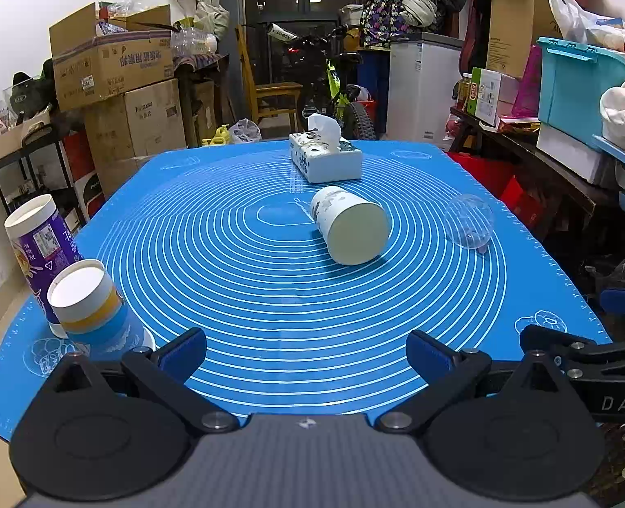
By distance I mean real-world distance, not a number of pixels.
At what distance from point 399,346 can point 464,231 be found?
0.212 metres

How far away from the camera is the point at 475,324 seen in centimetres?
24.3

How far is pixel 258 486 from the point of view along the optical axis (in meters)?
0.040

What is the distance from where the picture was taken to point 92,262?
0.592 ft

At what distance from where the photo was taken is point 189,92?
4.067 ft

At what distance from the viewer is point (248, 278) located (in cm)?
29.7

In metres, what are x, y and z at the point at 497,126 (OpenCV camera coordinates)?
(0.639, -0.440, 0.840)

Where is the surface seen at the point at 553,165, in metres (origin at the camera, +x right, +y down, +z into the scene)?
(0.667, -0.247, 0.618)

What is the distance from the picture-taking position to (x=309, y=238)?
35.2 centimetres

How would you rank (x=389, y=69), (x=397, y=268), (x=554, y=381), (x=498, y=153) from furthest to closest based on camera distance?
1. (x=389, y=69)
2. (x=498, y=153)
3. (x=397, y=268)
4. (x=554, y=381)

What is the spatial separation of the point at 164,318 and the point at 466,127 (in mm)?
1342

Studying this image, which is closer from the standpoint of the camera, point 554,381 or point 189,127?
point 554,381

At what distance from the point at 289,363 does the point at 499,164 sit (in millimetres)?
1148

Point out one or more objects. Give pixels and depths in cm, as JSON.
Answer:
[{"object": "tissue box", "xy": [326, 157], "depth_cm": 45.0}, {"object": "blue mat", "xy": [267, 318], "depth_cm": 25.5}]

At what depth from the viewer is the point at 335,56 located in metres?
0.937

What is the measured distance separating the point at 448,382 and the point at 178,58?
1.495 m

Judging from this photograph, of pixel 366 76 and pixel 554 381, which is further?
pixel 366 76

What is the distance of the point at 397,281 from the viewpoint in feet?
0.956
